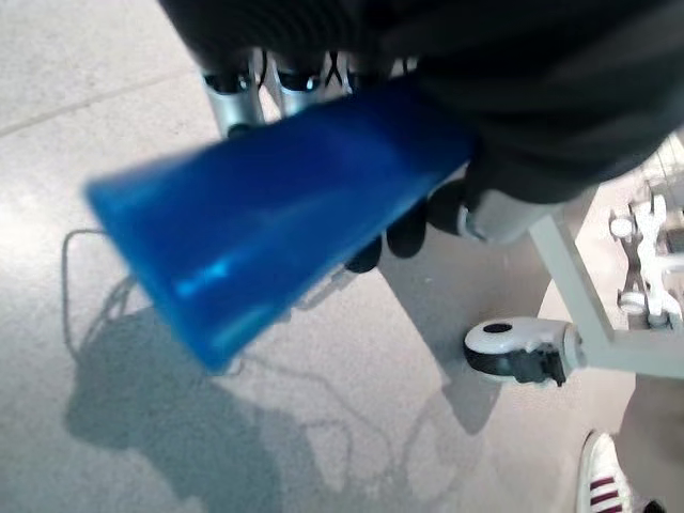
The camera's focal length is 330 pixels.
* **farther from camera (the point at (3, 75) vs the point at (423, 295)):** point at (423, 295)
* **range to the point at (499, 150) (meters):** 0.077
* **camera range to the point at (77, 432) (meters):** 0.286
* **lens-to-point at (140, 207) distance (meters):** 0.072
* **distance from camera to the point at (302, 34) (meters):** 0.068
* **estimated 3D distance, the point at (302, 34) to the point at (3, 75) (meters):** 0.390
